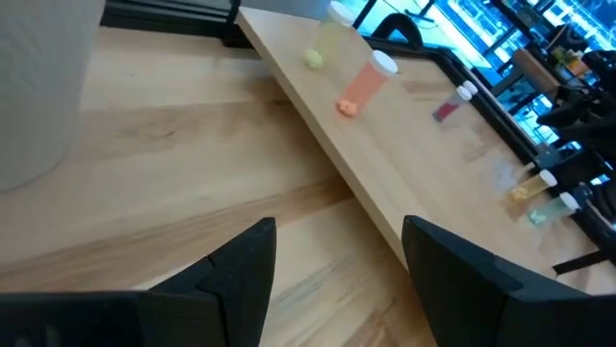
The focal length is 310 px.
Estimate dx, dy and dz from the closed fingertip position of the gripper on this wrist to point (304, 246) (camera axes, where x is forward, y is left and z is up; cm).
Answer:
(14.1, 1.5, -3.7)

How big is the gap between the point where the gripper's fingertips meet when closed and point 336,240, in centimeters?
16.5

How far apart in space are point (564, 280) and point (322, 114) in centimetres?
43.1

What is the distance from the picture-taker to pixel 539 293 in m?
0.06

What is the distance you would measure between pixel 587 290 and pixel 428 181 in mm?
361

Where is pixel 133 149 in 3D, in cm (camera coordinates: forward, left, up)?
(22.3, 12.8, 1.9)

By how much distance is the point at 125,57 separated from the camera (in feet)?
0.87

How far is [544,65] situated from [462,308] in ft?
7.03

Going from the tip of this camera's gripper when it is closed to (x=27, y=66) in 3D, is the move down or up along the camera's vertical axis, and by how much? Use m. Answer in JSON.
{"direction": "up", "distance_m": 0.064}

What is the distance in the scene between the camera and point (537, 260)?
332 millimetres

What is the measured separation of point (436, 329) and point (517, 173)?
615mm

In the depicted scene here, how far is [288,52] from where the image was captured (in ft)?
1.03

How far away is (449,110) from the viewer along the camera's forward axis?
0.52 metres

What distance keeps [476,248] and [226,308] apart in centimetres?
6.2

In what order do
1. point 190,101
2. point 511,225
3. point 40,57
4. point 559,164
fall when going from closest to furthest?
point 40,57 < point 190,101 < point 511,225 < point 559,164

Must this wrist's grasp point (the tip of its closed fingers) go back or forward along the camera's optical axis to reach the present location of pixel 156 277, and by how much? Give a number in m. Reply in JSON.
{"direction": "forward", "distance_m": 0.076}

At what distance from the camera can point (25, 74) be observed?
12.9 cm

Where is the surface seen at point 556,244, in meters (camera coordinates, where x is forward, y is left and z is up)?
(0.495, -0.395, -0.109)

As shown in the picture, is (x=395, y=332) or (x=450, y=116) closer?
(x=395, y=332)

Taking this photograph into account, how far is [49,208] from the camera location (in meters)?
0.18

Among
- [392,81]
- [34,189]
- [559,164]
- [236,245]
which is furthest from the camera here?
[559,164]

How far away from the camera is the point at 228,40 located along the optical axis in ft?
1.16

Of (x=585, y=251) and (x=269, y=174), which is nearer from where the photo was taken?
(x=269, y=174)

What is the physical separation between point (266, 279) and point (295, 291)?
0.482ft

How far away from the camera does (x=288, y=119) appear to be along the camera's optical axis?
331 millimetres

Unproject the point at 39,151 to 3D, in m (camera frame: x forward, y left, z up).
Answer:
(0.167, 0.147, 0.013)

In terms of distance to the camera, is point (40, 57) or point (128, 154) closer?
point (40, 57)
